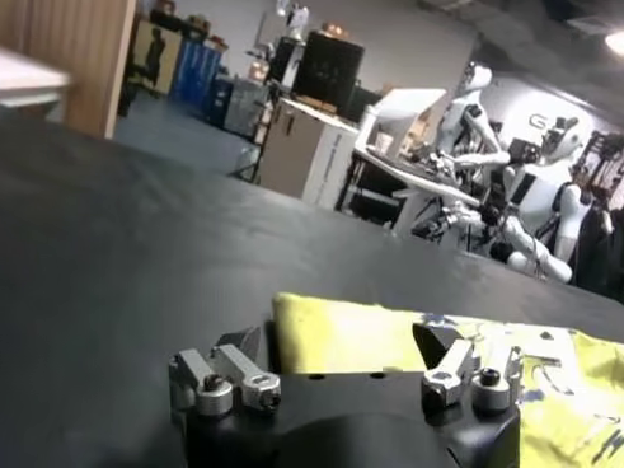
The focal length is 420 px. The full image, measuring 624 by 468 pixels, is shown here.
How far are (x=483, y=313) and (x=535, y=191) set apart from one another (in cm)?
177.9

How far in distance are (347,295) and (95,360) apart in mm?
222

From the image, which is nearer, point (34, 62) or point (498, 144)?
point (34, 62)

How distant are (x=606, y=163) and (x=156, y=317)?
2.854m

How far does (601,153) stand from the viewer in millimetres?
2391

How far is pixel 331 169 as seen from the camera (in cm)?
125.4

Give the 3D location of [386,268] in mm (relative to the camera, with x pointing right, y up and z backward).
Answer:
(87, -41, -483)

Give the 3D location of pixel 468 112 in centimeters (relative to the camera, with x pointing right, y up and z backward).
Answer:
(105.3, 81.4, -278.0)

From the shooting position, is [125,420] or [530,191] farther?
[530,191]

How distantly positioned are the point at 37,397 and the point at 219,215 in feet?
0.939

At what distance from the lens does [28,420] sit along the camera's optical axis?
0.536 ft

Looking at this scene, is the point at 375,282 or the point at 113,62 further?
the point at 113,62

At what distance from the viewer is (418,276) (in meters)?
0.499

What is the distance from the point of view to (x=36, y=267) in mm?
253

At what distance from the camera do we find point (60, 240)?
290 mm

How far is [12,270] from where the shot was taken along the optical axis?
243 millimetres

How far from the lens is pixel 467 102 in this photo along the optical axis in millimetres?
2822
